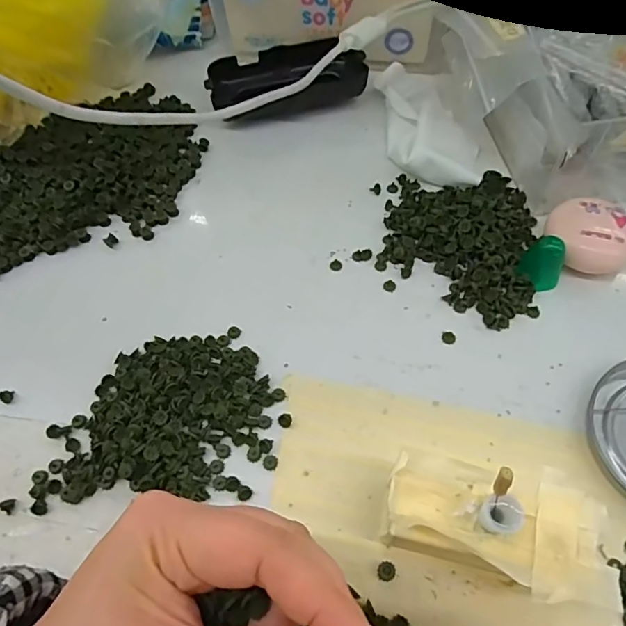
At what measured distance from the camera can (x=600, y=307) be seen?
0.282 metres

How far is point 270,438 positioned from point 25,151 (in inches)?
10.29

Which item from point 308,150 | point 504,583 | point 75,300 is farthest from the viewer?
point 308,150

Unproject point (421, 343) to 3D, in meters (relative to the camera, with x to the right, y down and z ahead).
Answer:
(0.059, 0.016, 0.277)

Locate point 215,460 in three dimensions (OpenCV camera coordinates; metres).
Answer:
(-0.047, 0.072, 0.248)

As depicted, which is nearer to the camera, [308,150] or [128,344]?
[128,344]

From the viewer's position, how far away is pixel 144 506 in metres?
0.161

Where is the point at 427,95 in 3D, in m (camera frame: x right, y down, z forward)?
(0.083, -0.158, 0.370)

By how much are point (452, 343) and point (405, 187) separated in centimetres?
11.3

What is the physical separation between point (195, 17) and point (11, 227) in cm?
21.7

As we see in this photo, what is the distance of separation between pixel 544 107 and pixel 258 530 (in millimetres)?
279

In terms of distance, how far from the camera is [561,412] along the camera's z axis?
25.4 cm

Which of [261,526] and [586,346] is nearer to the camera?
[261,526]

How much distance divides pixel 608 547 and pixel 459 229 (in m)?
0.175

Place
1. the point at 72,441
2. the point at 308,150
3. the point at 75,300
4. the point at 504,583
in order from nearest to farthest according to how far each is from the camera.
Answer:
the point at 504,583, the point at 72,441, the point at 75,300, the point at 308,150

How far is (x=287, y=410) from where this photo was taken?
260 millimetres

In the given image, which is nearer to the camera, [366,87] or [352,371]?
[352,371]

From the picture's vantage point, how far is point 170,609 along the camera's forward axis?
147mm

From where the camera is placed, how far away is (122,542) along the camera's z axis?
0.509 feet

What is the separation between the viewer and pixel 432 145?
32.5 cm

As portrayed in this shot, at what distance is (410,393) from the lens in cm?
26.3

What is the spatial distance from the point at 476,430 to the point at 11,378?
246mm

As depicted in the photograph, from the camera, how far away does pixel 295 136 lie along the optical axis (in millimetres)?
366
